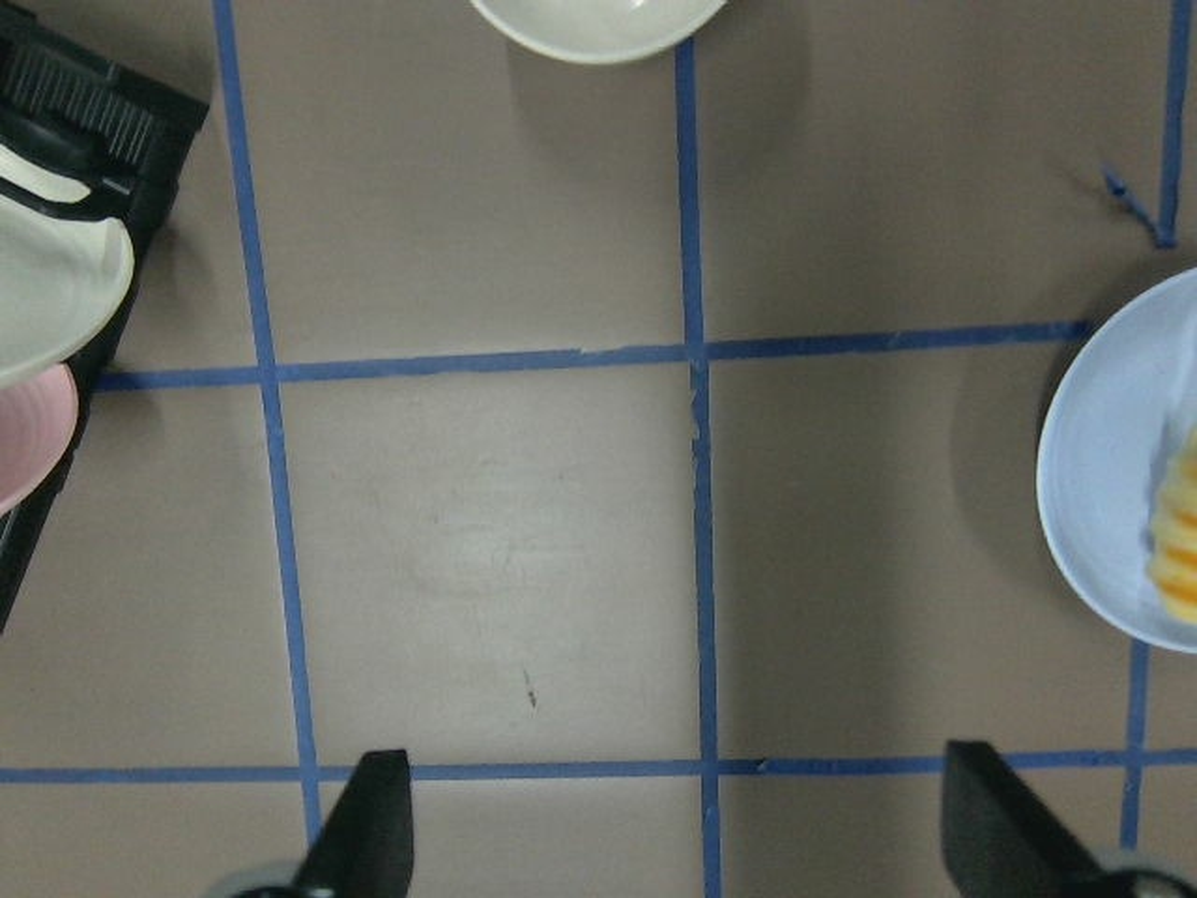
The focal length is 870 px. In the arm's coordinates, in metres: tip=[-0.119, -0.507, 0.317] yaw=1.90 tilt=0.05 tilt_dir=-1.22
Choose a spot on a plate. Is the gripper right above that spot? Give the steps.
Plate: at (1124, 406)
Going straight down, the gripper lands at: (662, 488)
Offset right in the image ≈ 0.243 m
Offset up in the image ≈ 0.042 m
Image right, in the arm's axes = (cos(yaw), sin(yaw)) = (cos(1.90), sin(1.90)) = (-0.323, 0.946)
Image up, in the arm's axes = (-sin(yaw), cos(yaw)) = (-0.946, -0.323)
Move = offset right · image right + offset up · image up = 0.243 · (-0.323, 0.946) + 0.042 · (-0.946, -0.323) = (-0.118, 0.216) m
New position = tip + move = (-0.119, -0.507) + (-0.118, 0.216) = (-0.237, -0.291) m
Length of the move = √((-0.118)² + 0.216²) = 0.246 m
Lined up (within 0.02 m)? 0.246 ≥ 0.02, so no
